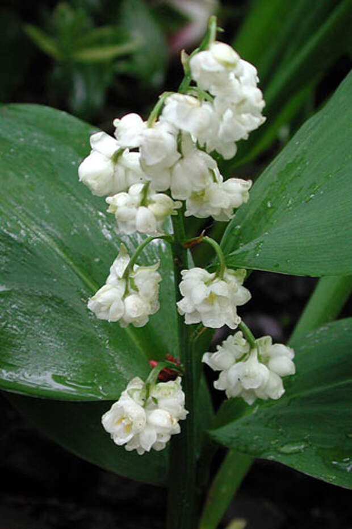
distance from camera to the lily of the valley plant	14.7cm
